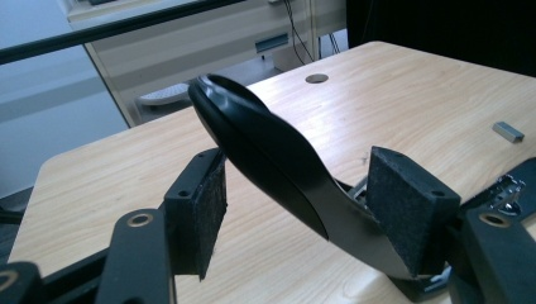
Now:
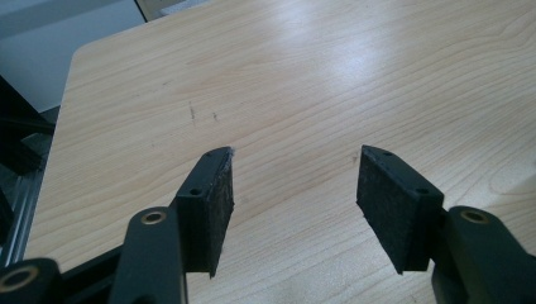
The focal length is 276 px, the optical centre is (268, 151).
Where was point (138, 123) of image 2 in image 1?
[90, 239]
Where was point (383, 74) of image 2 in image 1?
hidden
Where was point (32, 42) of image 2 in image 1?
[3, 133]
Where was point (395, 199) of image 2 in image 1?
on the gripper
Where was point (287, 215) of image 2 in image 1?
out of view
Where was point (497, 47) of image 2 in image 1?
[367, 168]
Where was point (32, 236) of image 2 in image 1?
out of view
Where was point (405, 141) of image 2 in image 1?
[293, 253]
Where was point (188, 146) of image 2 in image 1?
hidden
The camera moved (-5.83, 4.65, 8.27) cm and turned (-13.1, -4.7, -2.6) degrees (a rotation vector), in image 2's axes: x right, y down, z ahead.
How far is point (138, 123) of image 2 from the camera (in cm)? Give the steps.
Same point in image 1: (90, 239)
Lens distortion: small
Corrected for the turn = (90, 239) rotated by (13.1, 4.7, 2.6) degrees = (125, 164)
Disparity in y = 164 − 123 = 41 px
Pixels from centre = 164 − 151 = 13 px
Depth = (focal length × move down − pixels from centre × move ahead) ÷ disparity = (276 × 4.65 − 13 × 8.27) ÷ 41 = (1283.4 − 107.51) ÷ 41 = 1175.89 ÷ 41 = 28.7 cm
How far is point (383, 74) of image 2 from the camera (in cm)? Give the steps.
Same point in image 1: hidden, so can't triangulate
Estimated depth ≈ 26.0 cm
